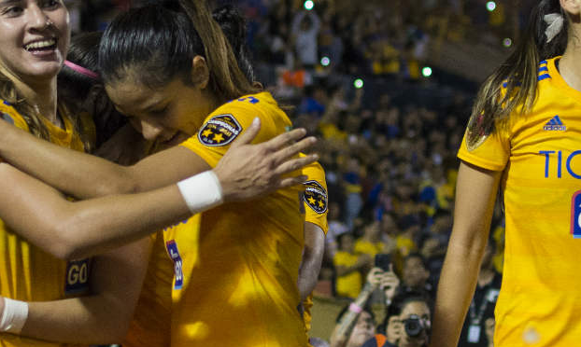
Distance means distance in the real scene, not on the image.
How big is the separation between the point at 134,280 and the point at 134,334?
1.04 feet

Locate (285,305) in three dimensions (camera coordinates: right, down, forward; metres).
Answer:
(-0.01, 0.33, 2.74)

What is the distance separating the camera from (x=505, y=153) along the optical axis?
337 centimetres

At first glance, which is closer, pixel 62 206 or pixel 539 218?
pixel 62 206

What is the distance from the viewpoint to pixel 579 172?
3.28 metres

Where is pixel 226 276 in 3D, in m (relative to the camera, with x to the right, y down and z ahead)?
(-0.16, 0.26, 2.70)

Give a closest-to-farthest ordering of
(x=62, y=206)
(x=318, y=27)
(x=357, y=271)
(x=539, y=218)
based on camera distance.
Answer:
1. (x=62, y=206)
2. (x=539, y=218)
3. (x=357, y=271)
4. (x=318, y=27)

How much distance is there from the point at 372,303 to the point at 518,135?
5470 millimetres

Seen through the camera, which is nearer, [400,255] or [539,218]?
[539,218]

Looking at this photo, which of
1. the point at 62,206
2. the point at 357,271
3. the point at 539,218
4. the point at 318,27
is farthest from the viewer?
the point at 318,27

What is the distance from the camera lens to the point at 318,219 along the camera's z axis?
4.12m

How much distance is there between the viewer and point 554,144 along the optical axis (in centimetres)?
332

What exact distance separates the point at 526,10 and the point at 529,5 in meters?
0.19

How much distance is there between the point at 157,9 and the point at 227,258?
0.69 meters

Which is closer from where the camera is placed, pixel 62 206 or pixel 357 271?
pixel 62 206

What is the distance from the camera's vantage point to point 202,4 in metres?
2.93

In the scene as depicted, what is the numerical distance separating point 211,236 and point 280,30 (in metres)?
17.6

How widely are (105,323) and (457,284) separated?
1.14m

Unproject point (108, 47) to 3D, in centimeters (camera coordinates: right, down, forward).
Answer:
(-47, -33, 285)

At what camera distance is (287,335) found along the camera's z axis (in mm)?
2707

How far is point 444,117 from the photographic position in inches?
850

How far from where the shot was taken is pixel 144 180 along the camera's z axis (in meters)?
2.66

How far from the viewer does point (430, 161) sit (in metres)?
18.6
